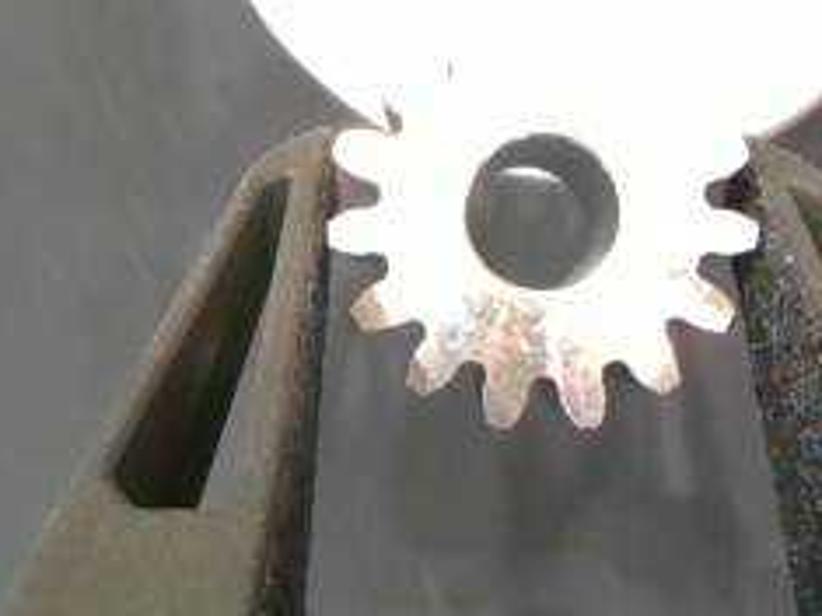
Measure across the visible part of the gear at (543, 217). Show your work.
Physical size ≈ 3.0 cm
Opposite edges: (520, 417), (557, 104)
Apparent size = √((557 − 520)² + (417 − 104)²) = 315 px
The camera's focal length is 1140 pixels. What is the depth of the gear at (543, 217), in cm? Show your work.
Distance = focal length × physical size / apparent size = 1140 × 3.0 / 315 = 10.9 cm
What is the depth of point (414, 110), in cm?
10.8
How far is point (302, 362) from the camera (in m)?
0.091
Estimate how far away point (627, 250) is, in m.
0.106
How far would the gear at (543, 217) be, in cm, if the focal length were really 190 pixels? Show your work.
Distance = focal length × physical size / apparent size = 190 × 3.0 / 315 = 1.8 cm
